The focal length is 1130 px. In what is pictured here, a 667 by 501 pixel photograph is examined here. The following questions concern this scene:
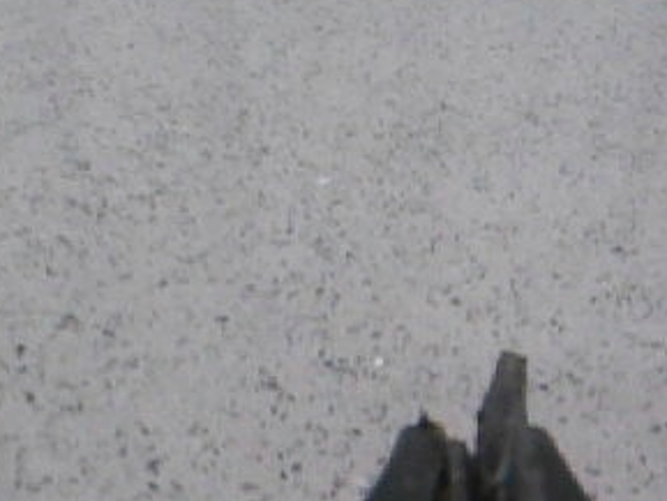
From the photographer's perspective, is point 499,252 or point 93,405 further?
point 499,252

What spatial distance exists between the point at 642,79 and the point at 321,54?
0.114 metres

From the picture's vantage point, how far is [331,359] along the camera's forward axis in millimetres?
252

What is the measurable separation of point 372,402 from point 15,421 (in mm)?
70

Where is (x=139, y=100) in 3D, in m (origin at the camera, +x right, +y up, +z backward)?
(-0.060, 0.047, -0.370)

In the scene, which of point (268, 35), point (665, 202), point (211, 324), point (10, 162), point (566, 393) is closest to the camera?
point (566, 393)

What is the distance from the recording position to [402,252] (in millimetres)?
289

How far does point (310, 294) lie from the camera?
0.273 metres

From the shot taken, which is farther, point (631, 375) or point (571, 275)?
point (571, 275)

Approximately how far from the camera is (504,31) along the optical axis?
429 millimetres

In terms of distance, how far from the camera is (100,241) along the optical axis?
0.969 ft

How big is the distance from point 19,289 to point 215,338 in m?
0.051

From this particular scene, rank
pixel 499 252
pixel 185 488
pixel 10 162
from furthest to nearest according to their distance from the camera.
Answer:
pixel 10 162
pixel 499 252
pixel 185 488

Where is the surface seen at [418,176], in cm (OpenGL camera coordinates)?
(2.4, 2.1, -32.5)

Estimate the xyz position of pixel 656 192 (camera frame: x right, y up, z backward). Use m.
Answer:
(0.092, 0.017, -0.316)

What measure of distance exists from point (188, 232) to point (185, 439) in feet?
0.269

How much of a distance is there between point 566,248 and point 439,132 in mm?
76

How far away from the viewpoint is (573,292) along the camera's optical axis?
0.272m

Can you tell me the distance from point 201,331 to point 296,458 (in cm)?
4.9

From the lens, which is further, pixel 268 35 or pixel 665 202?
pixel 268 35

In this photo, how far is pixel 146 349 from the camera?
0.839ft

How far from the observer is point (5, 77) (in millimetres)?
386

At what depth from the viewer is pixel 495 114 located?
14.29 inches
